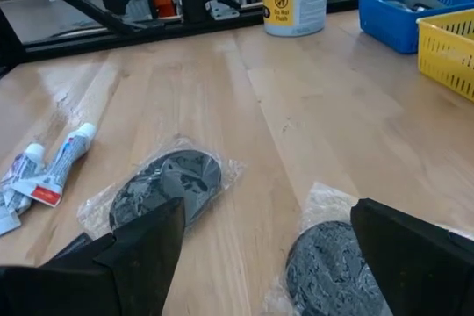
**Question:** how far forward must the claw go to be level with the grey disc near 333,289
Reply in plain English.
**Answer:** 24mm from the fingertips.

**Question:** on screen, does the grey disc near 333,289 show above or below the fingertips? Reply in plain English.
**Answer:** The grey disc near 333,289 appears below the fingertips in the image.

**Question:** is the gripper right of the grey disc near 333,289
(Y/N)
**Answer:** N

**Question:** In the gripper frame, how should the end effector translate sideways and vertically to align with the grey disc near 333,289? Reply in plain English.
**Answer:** Shift 39mm right and 62mm down.

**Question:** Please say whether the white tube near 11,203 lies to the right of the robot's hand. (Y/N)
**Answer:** N

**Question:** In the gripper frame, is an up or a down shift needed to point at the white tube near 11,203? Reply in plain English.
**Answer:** It's down in the gripper's frame.

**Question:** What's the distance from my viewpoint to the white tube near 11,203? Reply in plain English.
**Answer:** 231mm, roughly.

